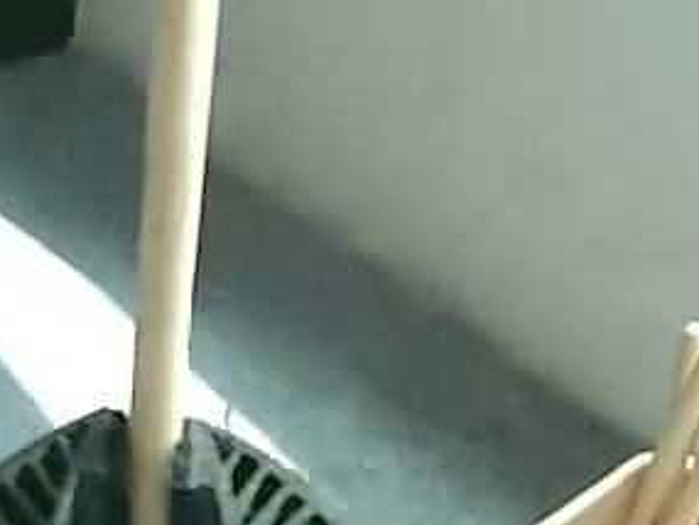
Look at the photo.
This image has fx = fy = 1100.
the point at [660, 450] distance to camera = 26.9 centimeters
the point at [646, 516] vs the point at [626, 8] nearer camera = the point at [646, 516]
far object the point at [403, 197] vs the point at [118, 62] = the point at [118, 62]
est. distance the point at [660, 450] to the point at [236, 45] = 46.9 centimeters
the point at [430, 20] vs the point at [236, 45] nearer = the point at [430, 20]
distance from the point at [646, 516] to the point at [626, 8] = 29.1 centimeters
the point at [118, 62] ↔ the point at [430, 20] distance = 28.2 centimeters
